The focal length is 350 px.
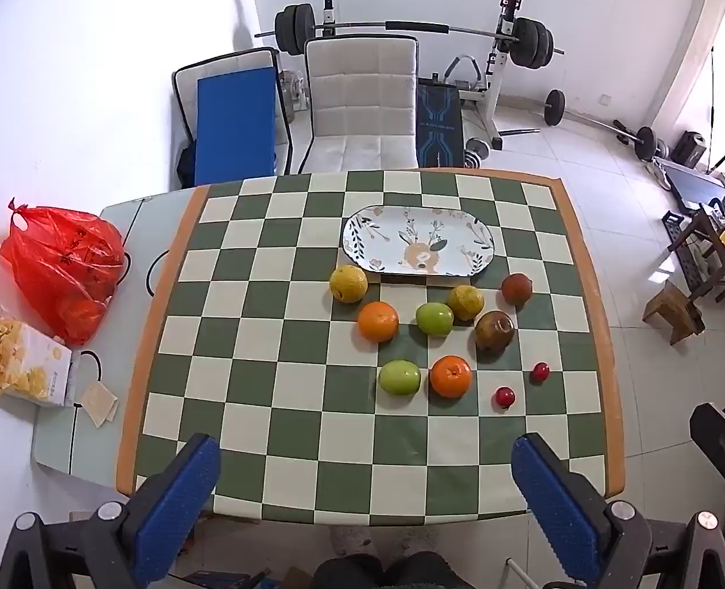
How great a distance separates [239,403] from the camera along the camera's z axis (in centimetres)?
51.7

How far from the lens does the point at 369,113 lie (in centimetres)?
123.9

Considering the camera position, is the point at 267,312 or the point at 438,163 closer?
the point at 267,312

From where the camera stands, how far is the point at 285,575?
34.56 inches

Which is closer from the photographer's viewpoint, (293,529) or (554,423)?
(554,423)

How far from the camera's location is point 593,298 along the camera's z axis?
0.590 meters

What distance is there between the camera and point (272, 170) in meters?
1.157

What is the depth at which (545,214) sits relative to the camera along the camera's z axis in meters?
0.698

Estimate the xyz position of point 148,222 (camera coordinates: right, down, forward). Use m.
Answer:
(-0.516, -0.188, 0.732)

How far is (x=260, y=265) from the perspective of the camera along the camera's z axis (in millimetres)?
646

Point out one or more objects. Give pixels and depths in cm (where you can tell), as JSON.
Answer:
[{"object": "green-and-cream checkered tabletop", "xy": [304, 400], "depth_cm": 51.8}, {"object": "red plastic shopping bag", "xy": [64, 262]}, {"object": "loaded barbell", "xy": [413, 27]}, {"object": "worktop", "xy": [270, 377], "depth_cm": 53.8}, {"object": "cream padded chair", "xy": [362, 102], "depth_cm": 120.3}]

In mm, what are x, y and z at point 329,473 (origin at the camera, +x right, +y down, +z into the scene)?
(-48, 259, 462)

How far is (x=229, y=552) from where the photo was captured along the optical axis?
3.003 feet

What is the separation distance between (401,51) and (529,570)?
74.56 inches

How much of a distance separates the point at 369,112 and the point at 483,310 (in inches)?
39.12

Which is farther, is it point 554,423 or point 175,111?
point 175,111

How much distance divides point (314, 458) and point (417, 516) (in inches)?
6.91

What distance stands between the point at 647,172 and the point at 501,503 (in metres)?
2.849
